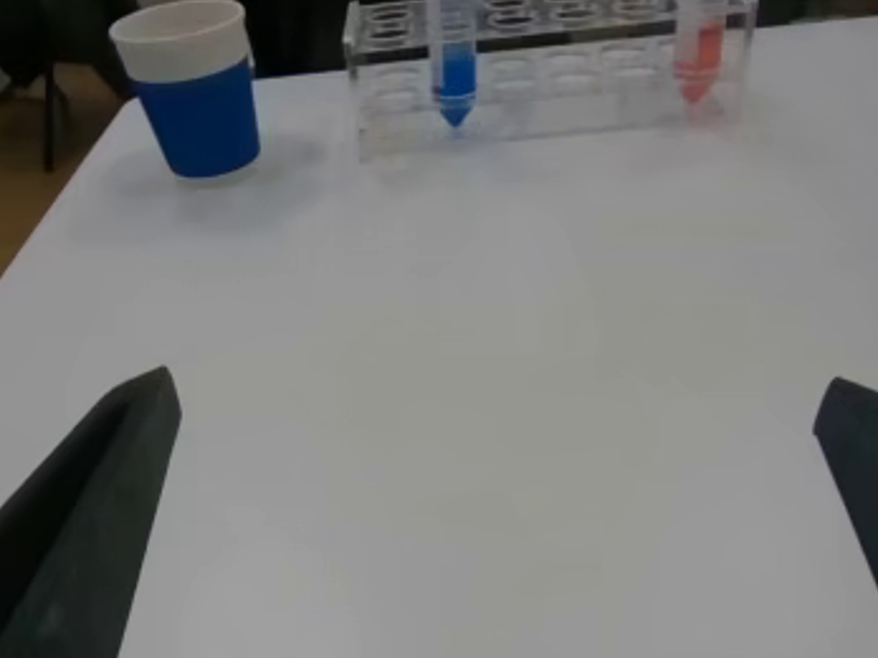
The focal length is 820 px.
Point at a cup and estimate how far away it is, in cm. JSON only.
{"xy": [178, 41], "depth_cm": 43.6}
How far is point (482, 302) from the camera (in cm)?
38.8
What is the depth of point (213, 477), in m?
0.319
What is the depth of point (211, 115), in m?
0.470
